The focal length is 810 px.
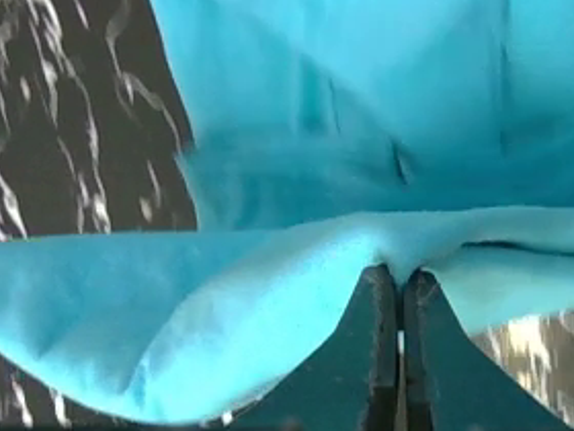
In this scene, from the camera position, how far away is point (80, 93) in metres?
0.399

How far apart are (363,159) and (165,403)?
13.4 cm

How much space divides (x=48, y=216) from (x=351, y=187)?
19.5 centimetres

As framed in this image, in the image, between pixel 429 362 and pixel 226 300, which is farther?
pixel 226 300

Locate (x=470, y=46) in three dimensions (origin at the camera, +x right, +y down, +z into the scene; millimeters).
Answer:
(64, -59, 271)

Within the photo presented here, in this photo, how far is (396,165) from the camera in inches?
11.84

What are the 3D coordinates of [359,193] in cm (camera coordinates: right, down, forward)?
(2.8, -0.8, 30.9)

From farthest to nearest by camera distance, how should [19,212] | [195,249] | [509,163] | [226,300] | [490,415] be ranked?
[19,212] > [509,163] > [195,249] > [226,300] > [490,415]

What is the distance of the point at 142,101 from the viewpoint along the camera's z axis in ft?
1.241

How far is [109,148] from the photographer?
1.309ft

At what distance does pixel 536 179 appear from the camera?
26.7 cm

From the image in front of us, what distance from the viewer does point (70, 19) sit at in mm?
389

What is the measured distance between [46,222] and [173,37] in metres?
0.143

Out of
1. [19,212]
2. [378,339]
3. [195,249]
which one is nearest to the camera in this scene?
[378,339]

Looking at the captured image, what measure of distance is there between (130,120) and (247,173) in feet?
0.247

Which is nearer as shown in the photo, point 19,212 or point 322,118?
point 322,118

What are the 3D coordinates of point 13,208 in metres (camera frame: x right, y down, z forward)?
(-0.144, -0.004, 0.454)

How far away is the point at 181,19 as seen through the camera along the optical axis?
0.344m

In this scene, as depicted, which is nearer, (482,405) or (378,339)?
(482,405)

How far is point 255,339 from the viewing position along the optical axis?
0.632 feet

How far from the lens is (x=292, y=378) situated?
9.6 cm

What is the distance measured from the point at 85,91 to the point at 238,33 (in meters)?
0.103

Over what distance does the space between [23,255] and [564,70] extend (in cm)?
18.4
